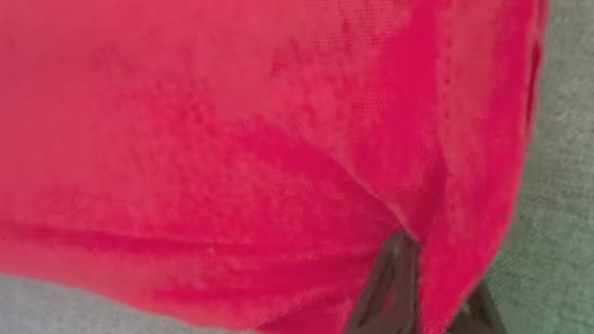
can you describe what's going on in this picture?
a bright pinkish-red piece of cloth fills most of the view, lying over a grey-green textured surface. dark gripper fingers at the bottom edge are at the cloth, which is creased around them. the image is a bit blurry.
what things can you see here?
a piece of bright pinkish-red cloth, dark gripper fingers and a greyish textured surface underneath.
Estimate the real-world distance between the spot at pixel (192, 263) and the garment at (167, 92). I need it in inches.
roughly 1.4 in
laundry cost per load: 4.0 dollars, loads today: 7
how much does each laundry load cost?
each load costs 4.0 dollars.
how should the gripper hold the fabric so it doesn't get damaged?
pinch it gently, don't yank
